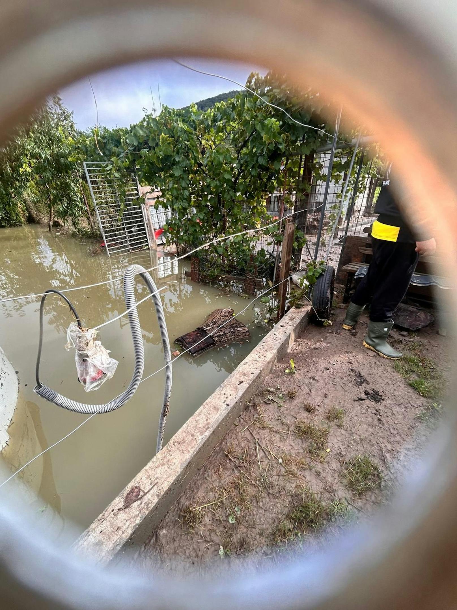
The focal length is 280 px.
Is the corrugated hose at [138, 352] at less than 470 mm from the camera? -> Nope.
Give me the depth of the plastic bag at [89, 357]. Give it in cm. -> 96.9 cm.
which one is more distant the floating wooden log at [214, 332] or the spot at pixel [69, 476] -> The floating wooden log at [214, 332].
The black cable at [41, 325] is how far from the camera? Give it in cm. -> 106.2 cm.
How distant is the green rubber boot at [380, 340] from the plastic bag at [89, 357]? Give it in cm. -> 184.5 cm.
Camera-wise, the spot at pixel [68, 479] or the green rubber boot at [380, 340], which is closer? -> The spot at pixel [68, 479].
